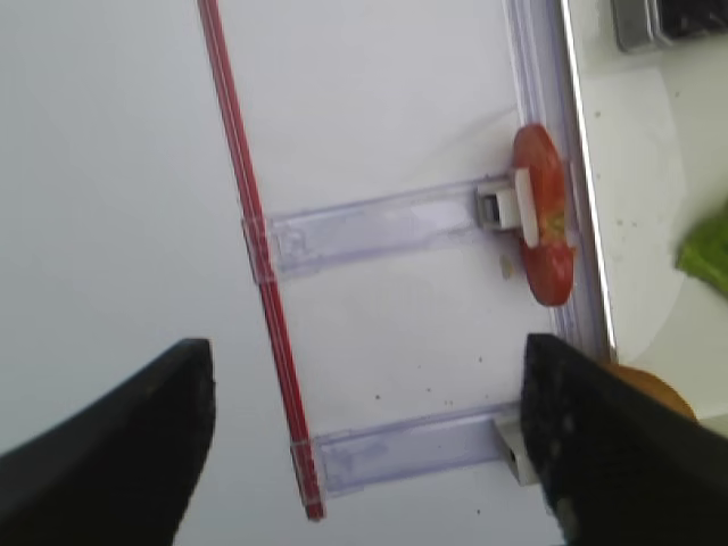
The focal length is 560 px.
How far must I translate sideways so my jaws align with the tomato slice at pixel (547, 262)? (in cm) Digits only. Positive means left.

-8.9

